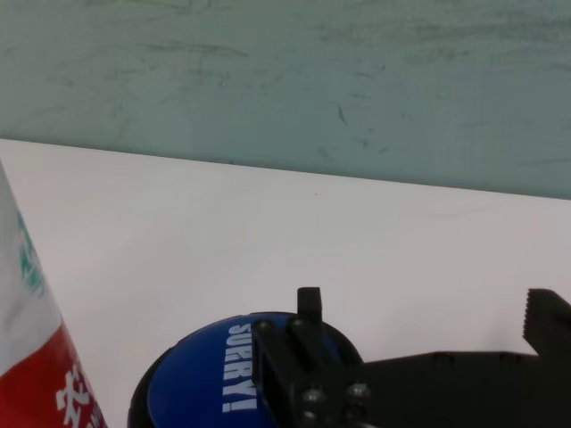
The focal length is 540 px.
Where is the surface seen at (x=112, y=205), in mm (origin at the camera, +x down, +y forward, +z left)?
(-13, 428, 143)

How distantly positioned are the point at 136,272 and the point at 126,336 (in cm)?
6.3

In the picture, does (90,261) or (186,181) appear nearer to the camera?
(90,261)

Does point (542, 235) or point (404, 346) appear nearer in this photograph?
point (404, 346)

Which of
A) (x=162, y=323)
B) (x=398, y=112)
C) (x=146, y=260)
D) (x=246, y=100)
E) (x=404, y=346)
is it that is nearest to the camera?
(x=404, y=346)

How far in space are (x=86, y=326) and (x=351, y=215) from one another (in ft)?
0.56

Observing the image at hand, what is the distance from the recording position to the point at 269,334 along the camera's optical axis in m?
0.14

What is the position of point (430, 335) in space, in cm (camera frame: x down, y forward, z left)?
(5.0, 23.6, -6.0)

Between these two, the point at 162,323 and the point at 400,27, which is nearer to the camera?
the point at 162,323

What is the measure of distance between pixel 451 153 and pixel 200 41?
217 mm

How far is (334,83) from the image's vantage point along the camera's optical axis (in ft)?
1.25

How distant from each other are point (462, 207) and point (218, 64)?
8.82 inches

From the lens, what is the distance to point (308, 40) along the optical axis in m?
0.38

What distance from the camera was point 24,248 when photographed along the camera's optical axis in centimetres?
11.4

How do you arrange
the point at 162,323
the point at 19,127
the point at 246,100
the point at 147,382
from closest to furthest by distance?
the point at 147,382 < the point at 162,323 < the point at 246,100 < the point at 19,127

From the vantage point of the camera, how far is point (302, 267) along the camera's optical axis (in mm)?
302

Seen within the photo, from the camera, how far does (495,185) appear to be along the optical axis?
0.35 meters

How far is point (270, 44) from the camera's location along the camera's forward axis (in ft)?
1.30

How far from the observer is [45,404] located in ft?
0.38

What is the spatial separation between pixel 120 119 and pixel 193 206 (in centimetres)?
18.8

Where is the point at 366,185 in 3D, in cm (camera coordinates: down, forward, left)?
(-2.6, 38.9, -5.2)

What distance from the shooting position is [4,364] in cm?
10.4

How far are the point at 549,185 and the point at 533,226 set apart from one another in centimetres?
4.4
